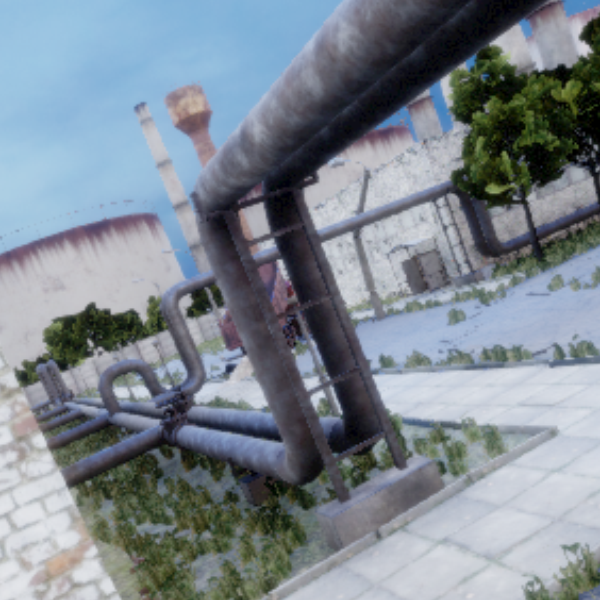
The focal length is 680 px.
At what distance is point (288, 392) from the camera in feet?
30.5

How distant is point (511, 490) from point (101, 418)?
24.4 metres

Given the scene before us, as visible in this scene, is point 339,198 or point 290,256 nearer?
point 290,256

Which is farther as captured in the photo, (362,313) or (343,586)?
(362,313)

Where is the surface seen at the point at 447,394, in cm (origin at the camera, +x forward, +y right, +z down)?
(1518, 337, 221)

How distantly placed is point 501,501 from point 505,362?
23.7 feet

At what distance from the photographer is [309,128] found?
6.25m

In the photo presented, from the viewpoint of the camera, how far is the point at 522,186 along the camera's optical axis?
105 ft

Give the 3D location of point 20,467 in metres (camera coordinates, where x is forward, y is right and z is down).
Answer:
(7.78, -3.24, 1.97)

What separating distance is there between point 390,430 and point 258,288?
274 centimetres

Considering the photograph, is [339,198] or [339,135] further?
[339,198]

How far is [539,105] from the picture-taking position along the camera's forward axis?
31.1m

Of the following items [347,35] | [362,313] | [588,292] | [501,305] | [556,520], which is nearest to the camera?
[347,35]

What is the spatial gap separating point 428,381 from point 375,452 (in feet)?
15.4

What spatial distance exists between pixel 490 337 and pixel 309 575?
42.4ft

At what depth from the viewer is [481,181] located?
106 feet

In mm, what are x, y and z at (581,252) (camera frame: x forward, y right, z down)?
(30261, 12470, -1935)

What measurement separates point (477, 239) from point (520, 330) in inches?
731

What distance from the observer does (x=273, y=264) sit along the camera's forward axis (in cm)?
4236

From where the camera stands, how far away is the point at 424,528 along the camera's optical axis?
8669 mm

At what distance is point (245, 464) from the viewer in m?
11.9

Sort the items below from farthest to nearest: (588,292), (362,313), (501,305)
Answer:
(362,313) > (501,305) > (588,292)

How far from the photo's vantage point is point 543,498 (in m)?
8.19
